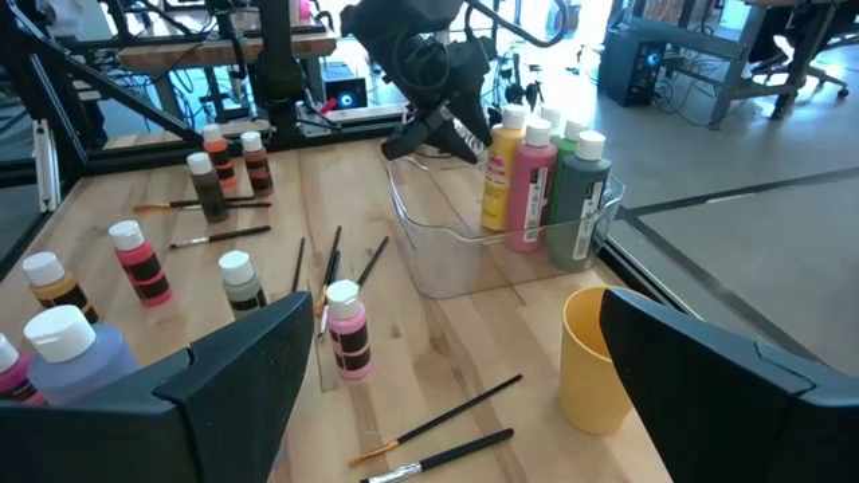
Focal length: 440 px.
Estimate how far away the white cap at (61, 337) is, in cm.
25.3
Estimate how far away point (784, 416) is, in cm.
6.0
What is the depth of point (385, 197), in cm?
68.5
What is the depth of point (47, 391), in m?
0.251
